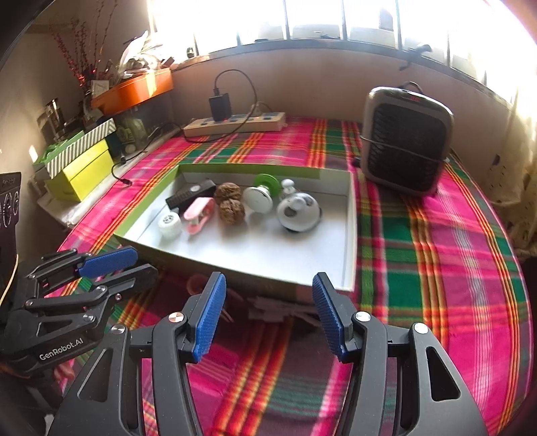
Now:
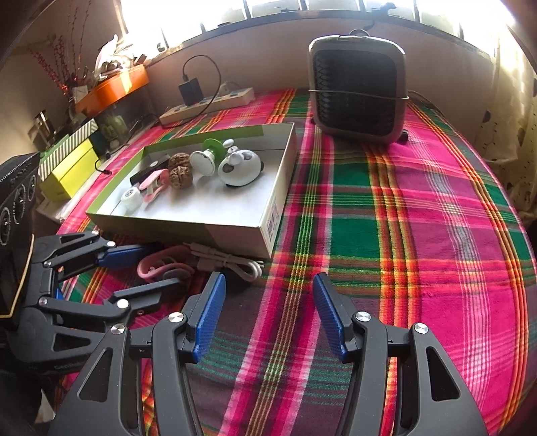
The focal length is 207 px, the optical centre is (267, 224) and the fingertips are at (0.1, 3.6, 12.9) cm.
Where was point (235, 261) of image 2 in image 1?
[305, 310]
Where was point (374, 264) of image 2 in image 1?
[419, 312]
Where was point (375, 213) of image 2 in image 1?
[418, 268]
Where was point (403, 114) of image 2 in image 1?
[441, 174]
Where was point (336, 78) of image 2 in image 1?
[392, 133]
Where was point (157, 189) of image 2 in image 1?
[202, 219]
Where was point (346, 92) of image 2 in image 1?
[399, 148]
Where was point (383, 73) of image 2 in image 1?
[433, 135]
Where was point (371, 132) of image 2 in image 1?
[412, 187]
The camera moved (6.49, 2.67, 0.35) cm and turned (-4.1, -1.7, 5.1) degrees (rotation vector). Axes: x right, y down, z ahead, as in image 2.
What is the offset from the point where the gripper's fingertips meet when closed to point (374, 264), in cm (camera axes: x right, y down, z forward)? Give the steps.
Match in image 1: (419, 312)
Lens distortion: too large to triangulate
Estimated depth: about 12.4 cm
Right of the camera: about 7.2 cm
Down from the camera: about 2.7 cm
From the fingertips = (right, down, depth) - fingertips = (7.2, 2.7, 12.4) - (0.1, 3.6, 12.9) = (7.1, -0.9, -0.5) cm
Between the fingers? no
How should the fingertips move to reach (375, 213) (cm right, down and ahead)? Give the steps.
Match in image 1: (418, 268)
Lens distortion: too large to triangulate
Estimated depth: about 15.0 cm
Right of the camera: about 8.7 cm
Down from the camera: about -0.9 cm
From the fingertips = (right, down, depth) - fingertips = (8.7, -0.9, 15.0) - (0.1, 3.6, 12.9) = (8.6, -4.5, 2.1) cm
Between the fingers? no
